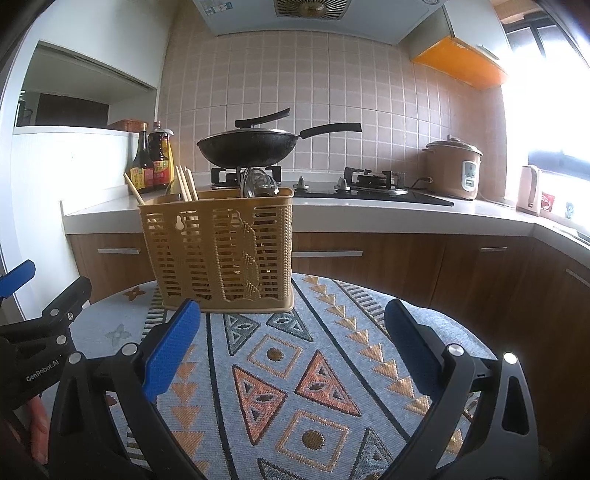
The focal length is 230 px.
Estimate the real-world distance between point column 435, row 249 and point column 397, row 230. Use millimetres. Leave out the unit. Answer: 136
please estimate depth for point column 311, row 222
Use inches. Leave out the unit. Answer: 16.1
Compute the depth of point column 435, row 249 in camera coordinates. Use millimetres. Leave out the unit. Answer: 456
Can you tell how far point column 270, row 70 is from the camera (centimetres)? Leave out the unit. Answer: 79.8
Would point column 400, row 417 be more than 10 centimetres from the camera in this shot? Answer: Yes.
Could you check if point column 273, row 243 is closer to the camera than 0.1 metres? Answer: No.
